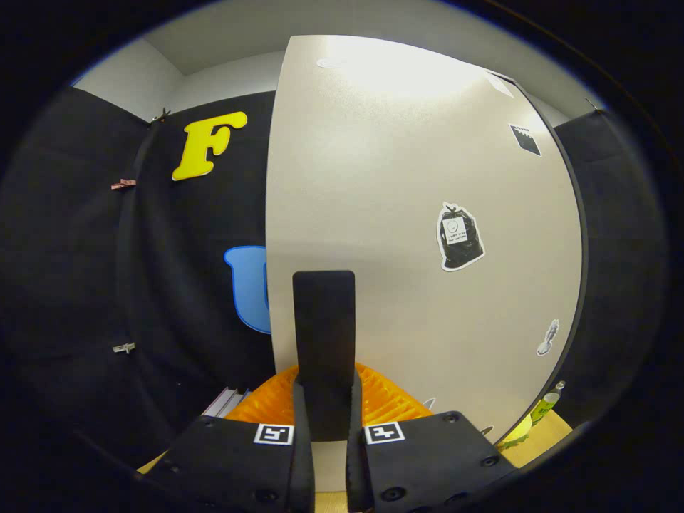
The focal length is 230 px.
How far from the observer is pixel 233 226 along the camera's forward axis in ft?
2.079

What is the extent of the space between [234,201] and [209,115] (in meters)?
0.464

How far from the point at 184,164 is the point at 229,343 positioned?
0.710 meters

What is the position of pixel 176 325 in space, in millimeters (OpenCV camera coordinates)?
(-555, 261, 609)

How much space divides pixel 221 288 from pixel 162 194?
1.462ft

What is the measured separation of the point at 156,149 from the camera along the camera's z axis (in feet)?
1.981

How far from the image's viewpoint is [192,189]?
0.623 meters

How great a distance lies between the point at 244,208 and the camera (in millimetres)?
633

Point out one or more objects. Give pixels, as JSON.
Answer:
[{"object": "cabinet door", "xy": [409, 235]}]

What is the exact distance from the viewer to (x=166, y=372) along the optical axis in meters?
0.574

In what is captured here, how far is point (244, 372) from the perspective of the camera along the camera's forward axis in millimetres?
631

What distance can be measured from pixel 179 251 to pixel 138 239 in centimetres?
20.2

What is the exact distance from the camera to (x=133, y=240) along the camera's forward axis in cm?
58.2

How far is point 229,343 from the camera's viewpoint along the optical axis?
2.071 feet

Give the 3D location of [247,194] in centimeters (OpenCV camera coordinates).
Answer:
(-27.7, -21.3, 63.3)
